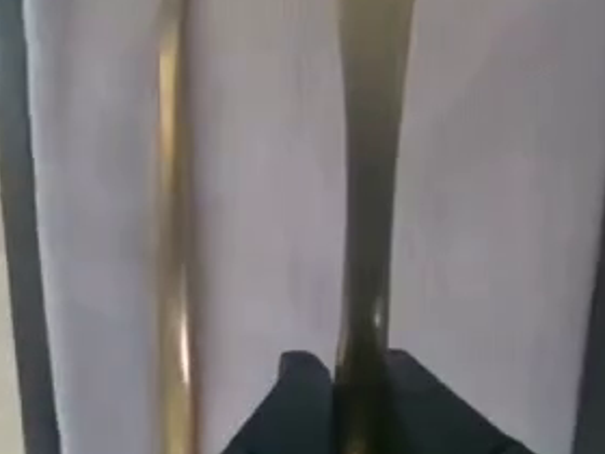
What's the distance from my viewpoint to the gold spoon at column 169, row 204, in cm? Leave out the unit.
16.1
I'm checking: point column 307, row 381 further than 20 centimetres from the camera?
Nope.
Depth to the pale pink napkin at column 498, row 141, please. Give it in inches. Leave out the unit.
5.2
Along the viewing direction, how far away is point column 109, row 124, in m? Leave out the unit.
0.162
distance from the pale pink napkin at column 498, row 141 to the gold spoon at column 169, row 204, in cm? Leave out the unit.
7.4
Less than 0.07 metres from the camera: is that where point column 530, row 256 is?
Nope.
